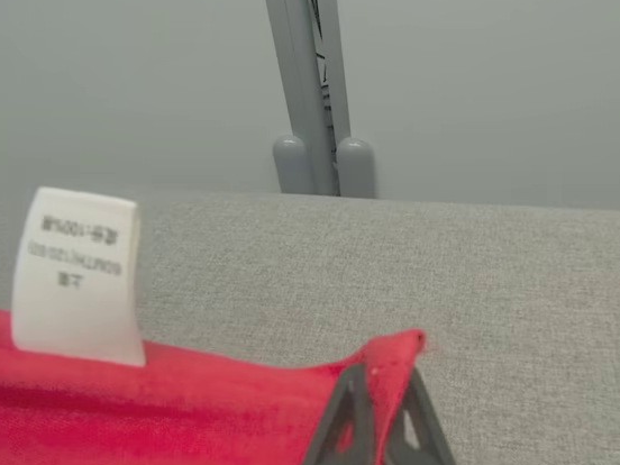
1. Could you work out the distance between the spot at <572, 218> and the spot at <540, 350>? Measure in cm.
Around 10.9 centimeters
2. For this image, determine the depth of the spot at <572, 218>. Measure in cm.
Around 27.4 centimeters
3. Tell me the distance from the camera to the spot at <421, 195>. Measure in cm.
Around 62.4 centimeters
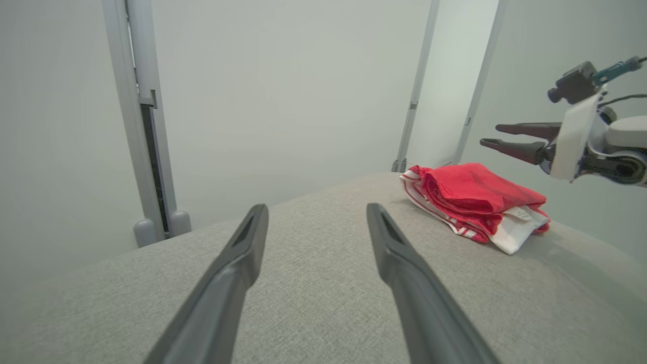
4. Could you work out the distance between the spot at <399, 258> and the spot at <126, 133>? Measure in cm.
Around 56.2 centimeters
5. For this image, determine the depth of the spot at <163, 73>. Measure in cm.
Around 46.1 centimeters
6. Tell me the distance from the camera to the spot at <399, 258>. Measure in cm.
Around 7.8 centimeters
